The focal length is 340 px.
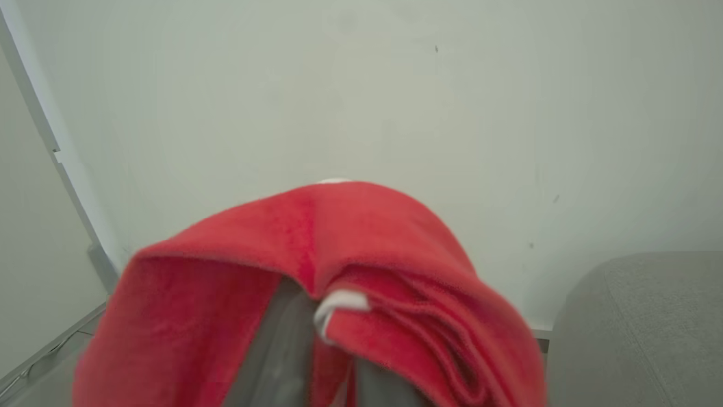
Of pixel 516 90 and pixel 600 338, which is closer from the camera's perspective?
pixel 600 338

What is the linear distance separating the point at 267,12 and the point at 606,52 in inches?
19.96

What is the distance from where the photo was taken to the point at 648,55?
1.446ft

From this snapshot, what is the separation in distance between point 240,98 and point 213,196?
0.246 meters

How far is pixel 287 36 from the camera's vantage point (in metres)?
0.569

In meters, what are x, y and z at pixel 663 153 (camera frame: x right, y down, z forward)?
(0.427, -0.070, 0.479)

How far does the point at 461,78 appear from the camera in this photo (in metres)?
0.519

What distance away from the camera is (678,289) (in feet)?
1.124

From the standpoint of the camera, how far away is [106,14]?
25.52 inches

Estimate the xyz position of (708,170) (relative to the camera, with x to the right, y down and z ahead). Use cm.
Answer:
(48.9, -4.7, 47.0)

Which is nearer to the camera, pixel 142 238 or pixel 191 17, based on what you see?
pixel 191 17

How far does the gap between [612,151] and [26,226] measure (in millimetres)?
1189

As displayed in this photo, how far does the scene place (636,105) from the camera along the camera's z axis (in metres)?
0.467

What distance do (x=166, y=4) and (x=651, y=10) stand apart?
75.1cm

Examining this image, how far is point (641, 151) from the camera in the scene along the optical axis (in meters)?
0.487

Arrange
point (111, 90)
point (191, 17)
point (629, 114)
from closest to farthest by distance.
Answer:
point (629, 114) → point (191, 17) → point (111, 90)

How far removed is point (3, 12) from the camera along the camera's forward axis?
679 millimetres

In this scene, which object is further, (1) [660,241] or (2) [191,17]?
(2) [191,17]

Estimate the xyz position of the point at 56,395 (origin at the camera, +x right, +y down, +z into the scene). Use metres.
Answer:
(-0.723, 0.454, 0.724)

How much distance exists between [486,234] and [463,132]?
0.618 ft

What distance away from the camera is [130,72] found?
69.0 cm

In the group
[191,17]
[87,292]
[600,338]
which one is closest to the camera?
[600,338]

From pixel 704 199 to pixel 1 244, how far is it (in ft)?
4.364
